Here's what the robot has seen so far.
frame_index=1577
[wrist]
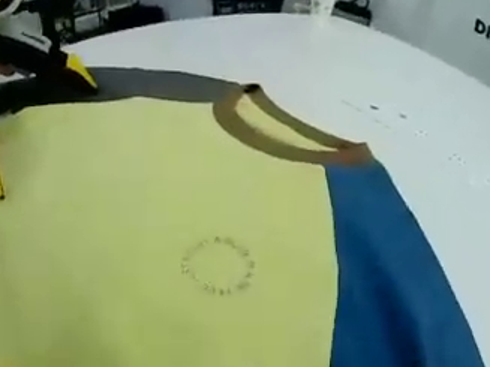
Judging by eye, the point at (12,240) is 141 mm from the camera.
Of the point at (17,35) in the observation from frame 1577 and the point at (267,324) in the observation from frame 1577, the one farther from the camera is the point at (17,35) in the observation from frame 1577.
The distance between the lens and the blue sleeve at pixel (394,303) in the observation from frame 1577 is 132 mm.
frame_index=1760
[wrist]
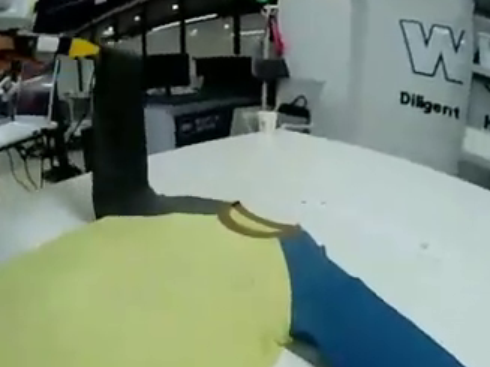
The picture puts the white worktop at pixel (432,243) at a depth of 453 mm.
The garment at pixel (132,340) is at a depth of 249 mm.
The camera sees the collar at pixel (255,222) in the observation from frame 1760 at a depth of 482 mm.
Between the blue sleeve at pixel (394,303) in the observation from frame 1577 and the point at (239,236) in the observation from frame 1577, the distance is 84 mm.
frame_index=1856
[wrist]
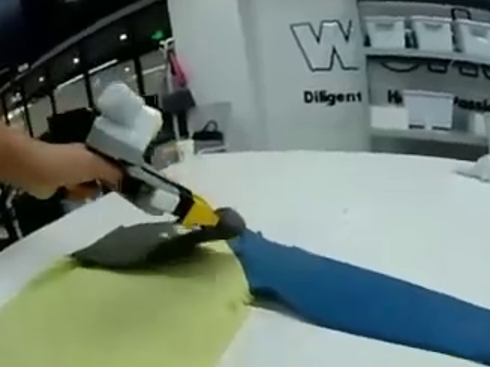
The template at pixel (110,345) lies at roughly 281 mm from the camera.
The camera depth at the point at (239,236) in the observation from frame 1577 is 156 mm.
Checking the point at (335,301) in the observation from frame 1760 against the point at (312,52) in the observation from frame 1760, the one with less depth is the point at (335,301) in the observation from frame 1760.
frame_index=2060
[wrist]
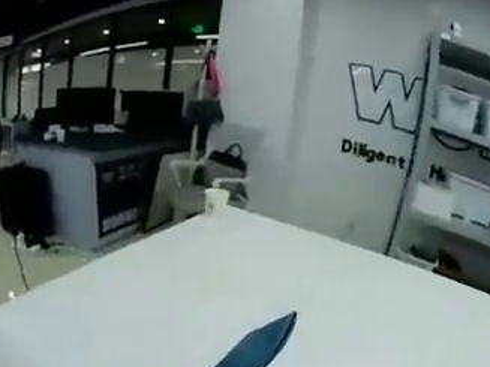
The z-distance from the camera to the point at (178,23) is 3309 mm.
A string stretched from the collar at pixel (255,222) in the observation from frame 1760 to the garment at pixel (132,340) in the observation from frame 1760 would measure 274 mm.
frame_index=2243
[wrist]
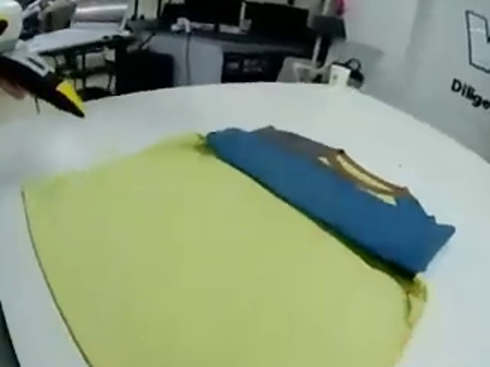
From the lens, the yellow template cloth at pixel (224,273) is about 237 mm away.
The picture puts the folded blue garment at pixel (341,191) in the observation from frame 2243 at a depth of 384 mm.
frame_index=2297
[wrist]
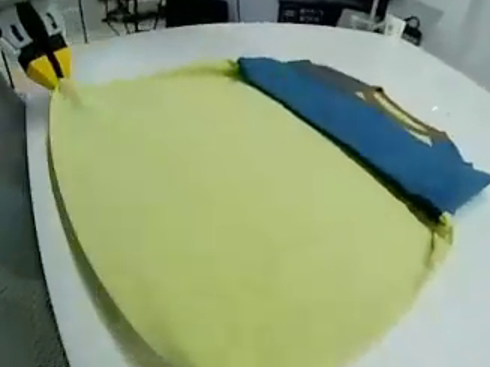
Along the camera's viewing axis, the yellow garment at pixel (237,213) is 211 mm out.
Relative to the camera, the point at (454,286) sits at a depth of 194 mm.
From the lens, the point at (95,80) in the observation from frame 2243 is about 3596 mm away.
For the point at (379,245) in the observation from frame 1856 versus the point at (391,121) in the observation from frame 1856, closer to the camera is the point at (379,245) in the observation from frame 1856.
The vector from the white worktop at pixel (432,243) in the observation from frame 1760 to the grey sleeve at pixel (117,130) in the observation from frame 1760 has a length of 541 mm.
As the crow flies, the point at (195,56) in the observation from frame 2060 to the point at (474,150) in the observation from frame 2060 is 2855 mm.
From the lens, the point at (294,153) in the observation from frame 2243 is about 456 mm away.
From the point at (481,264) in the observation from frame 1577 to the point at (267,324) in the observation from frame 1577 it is 153 mm.
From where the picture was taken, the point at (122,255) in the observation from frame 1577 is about 140 mm away.
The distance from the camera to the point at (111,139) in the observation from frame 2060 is 2311 mm.
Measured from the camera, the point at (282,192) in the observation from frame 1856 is 720 mm away.
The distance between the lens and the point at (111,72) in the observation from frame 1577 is 332 mm.
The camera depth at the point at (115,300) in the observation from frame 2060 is 485 mm.
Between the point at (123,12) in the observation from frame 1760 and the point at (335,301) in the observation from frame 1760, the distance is 5984 mm.
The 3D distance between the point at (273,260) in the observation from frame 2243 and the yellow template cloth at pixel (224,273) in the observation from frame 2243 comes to 47 mm.
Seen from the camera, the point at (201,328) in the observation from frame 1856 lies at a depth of 303 mm.
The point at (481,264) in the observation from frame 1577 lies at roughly 161 mm from the camera.
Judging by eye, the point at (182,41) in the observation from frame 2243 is 2326 mm from the camera.
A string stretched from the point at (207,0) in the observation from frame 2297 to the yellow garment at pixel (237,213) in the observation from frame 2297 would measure 2653 mm.
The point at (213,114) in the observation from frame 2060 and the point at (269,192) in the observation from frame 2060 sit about 749 mm from each other.
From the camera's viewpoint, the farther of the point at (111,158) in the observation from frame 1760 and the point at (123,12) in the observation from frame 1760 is the point at (123,12) in the observation from frame 1760.
